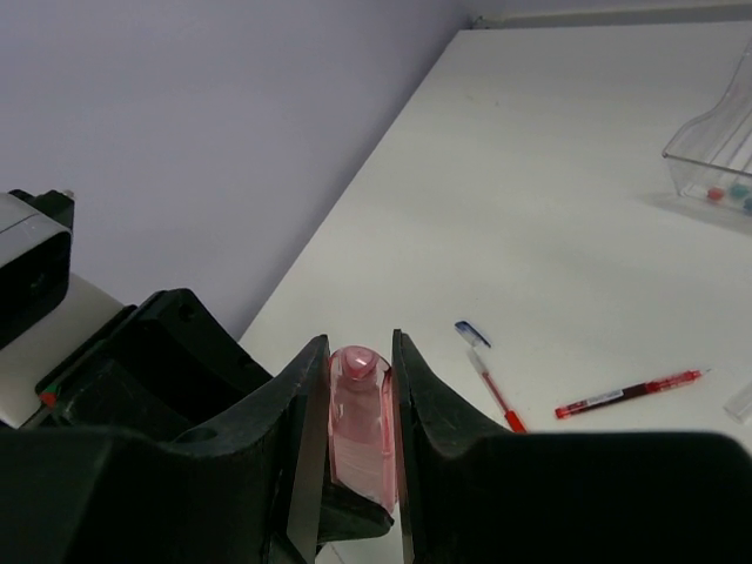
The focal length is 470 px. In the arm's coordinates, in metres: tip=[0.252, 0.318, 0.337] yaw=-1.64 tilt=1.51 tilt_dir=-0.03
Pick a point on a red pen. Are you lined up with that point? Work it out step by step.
Red pen: at (683, 378)
Going straight down, the gripper lands at: (367, 348)
Offset right in the picture ≈ 0.078 m
Offset up in the picture ≈ 0.079 m (as if seen from straight overhead; perspective puts the point's pixel below the landing spot)
Picture right, in the arm's axes = (cos(yaw), sin(yaw)) = (cos(-1.64), sin(-1.64)) = (-0.069, -0.998)
Picture up, in the arm's axes = (-sin(yaw), cos(yaw)) = (0.998, -0.069)
Move = offset right × picture right + offset up × picture up = 0.078 × (-0.069, -0.998) + 0.079 × (0.998, -0.069) = (0.073, -0.083) m
Target = tip + move = (0.252, 0.318) + (0.073, -0.083) = (0.325, 0.235) m
Distance to move = √(0.073² + (-0.083)²) = 0.111 m
Lined up (within 0.02 m)? 0.111 ≥ 0.02, so no
